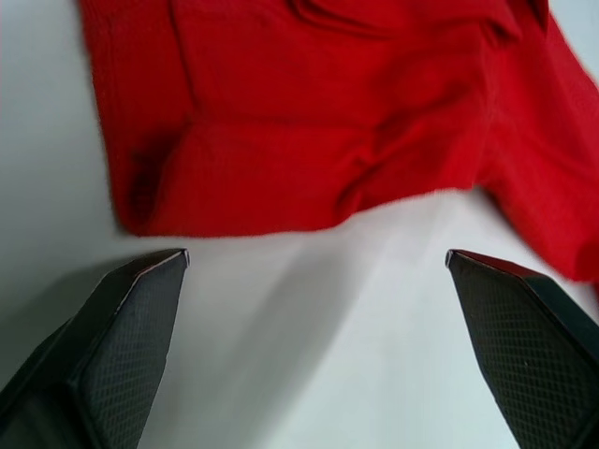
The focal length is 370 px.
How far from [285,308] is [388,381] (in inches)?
1.79

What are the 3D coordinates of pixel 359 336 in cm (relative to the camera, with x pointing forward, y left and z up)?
(12.5, -2.1, -3.9)

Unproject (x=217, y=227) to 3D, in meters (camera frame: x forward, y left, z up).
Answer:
(0.103, 0.023, -0.002)

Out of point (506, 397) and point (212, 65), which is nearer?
point (506, 397)

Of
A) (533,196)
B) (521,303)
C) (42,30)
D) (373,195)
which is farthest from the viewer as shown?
(533,196)

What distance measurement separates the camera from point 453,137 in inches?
4.85

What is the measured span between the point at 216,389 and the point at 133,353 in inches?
1.55

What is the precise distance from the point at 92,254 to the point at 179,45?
63 millimetres

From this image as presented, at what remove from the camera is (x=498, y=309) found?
0.077 meters

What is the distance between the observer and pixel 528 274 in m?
0.073

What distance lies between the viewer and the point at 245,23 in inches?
4.61

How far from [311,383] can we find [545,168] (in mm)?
186

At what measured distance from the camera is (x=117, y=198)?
0.307 ft

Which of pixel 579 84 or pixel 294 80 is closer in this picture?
pixel 294 80

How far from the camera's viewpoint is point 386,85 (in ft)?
0.464

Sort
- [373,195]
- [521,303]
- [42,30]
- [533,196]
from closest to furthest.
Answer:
[521,303]
[42,30]
[373,195]
[533,196]

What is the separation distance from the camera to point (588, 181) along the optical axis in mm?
212

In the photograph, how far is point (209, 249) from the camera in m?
0.103

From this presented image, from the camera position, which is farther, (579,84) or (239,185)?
(579,84)

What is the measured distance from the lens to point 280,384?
0.355 feet

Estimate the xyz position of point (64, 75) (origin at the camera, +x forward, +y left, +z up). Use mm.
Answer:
(94, 61, 38)

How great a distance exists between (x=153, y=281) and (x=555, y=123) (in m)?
0.239

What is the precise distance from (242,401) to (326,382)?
28 mm
